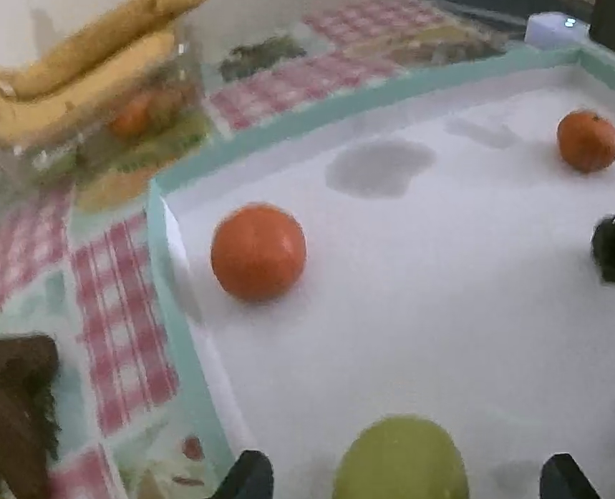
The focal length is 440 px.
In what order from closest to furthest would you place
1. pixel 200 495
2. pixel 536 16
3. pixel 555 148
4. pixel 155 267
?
pixel 200 495, pixel 155 267, pixel 555 148, pixel 536 16

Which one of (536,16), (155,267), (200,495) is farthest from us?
(536,16)

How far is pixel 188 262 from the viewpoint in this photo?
210 millimetres

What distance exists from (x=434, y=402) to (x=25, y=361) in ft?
0.612

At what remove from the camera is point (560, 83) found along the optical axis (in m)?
0.260

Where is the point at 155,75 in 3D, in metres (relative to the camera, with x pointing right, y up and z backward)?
(-0.116, 0.131, -0.294)

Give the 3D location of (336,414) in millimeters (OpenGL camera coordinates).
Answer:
(9, -58, -147)

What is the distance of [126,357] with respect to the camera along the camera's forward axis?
0.189 metres

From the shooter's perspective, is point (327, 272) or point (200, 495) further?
point (327, 272)

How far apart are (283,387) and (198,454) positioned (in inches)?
1.68

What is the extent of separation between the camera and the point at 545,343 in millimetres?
146

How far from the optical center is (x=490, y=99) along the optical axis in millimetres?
256

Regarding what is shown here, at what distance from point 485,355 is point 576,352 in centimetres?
3.7

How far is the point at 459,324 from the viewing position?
16.0 centimetres

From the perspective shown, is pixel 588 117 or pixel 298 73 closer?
pixel 588 117

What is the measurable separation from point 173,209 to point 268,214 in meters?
0.078

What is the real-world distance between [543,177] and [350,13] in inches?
12.44

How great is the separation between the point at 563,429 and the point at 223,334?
138 mm

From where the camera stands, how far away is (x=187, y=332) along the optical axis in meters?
0.162

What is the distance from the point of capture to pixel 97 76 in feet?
0.922

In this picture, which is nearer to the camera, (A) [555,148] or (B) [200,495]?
(B) [200,495]

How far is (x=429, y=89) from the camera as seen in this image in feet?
0.790

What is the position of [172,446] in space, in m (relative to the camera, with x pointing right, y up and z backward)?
(-0.057, -0.074, -0.156)
